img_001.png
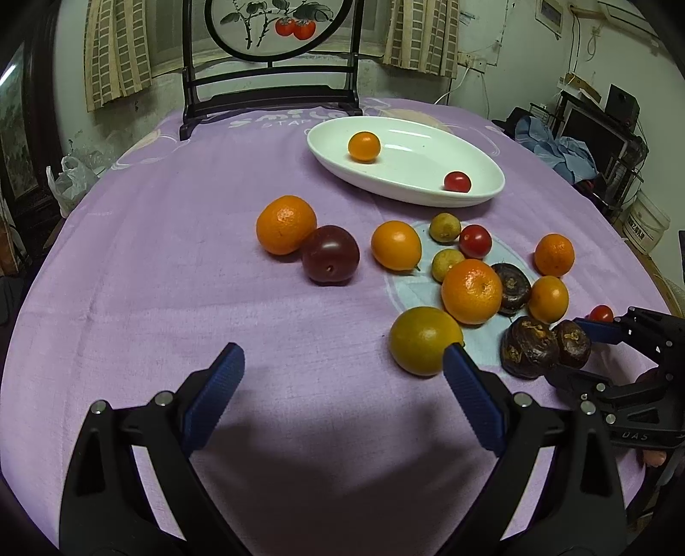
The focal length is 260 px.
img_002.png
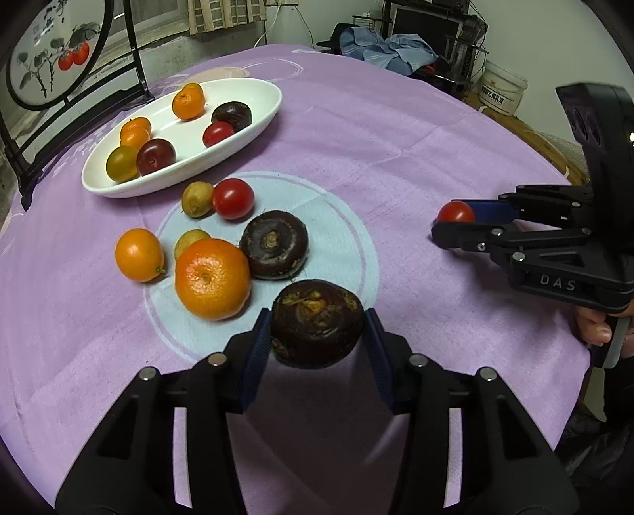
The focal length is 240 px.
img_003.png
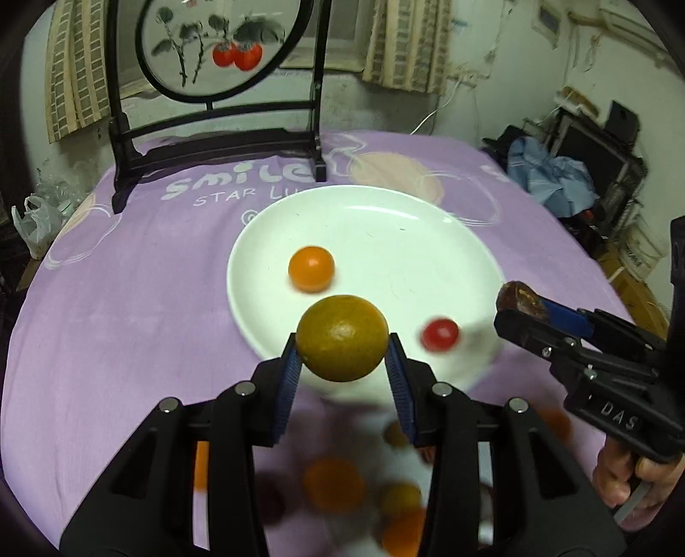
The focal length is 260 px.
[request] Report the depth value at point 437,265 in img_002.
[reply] 14.9 centimeters
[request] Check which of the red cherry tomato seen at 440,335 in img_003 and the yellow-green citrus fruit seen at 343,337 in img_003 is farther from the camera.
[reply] the red cherry tomato
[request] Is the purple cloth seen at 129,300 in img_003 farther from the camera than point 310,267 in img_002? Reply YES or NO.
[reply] YES
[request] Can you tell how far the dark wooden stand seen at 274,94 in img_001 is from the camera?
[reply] 43.8 centimeters
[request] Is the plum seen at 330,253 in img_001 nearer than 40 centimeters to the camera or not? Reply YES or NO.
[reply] YES
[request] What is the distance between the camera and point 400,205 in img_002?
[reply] 17.8 centimeters
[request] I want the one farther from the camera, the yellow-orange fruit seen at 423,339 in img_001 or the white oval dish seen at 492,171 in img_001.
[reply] the white oval dish
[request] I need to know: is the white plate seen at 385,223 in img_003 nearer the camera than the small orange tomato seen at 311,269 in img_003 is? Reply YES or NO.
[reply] NO
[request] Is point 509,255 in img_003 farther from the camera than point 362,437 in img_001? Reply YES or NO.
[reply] YES
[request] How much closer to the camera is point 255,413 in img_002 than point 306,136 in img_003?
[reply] 29.0 centimeters
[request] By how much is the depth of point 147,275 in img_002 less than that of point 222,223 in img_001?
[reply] 8.7 centimeters
